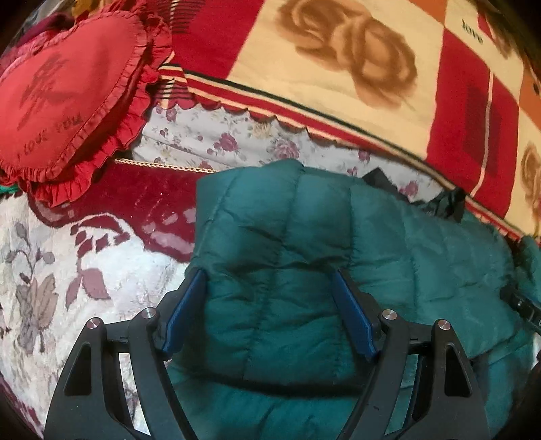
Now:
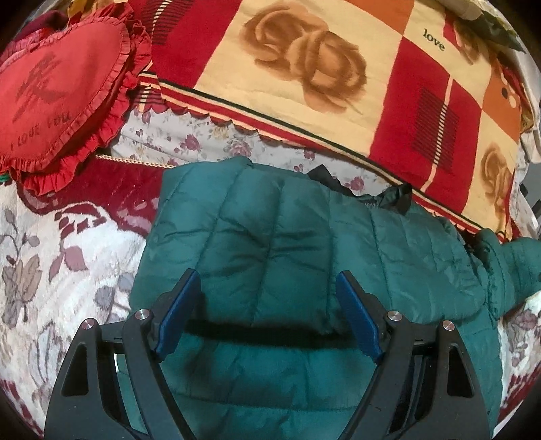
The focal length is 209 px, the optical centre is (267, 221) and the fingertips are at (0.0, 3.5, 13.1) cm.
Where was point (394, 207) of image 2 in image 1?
[451, 216]
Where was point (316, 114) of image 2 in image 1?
[370, 110]
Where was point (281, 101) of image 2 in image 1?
[331, 95]
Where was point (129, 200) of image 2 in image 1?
[156, 211]
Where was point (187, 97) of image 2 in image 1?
[220, 90]
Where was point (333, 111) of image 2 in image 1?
[388, 107]
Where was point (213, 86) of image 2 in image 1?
[249, 76]
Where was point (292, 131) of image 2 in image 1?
[344, 129]
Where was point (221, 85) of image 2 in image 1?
[260, 75]
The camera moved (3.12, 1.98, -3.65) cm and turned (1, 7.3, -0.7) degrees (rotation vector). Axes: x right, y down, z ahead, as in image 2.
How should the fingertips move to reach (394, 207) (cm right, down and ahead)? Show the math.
Same point in image 1: (451, 216)
Lens distortion: too large to triangulate
Estimated depth ≈ 25.7 cm
Right of the camera ≈ 17.9 cm
Down from the camera ≈ -2.1 cm
From the fingertips = (right, down, depth) − fingertips = (17.9, -2.1, 25.7) − (0.0, 3.5, 13.1) = (17.9, -5.6, 12.6) cm
Between the fingers? no
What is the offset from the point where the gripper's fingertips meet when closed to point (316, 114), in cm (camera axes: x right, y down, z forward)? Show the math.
Same point in image 1: (370, 110)
Lens distortion: too large to triangulate
Estimated depth ≈ 25.8 cm
Right of the camera ≈ 6.8 cm
Down from the camera ≈ -14.9 cm
From the fingertips = (right, down, depth) − fingertips = (6.8, -14.9, 25.8) − (0.0, 3.5, 13.1) = (6.8, -18.4, 12.7) cm
Between the fingers? no
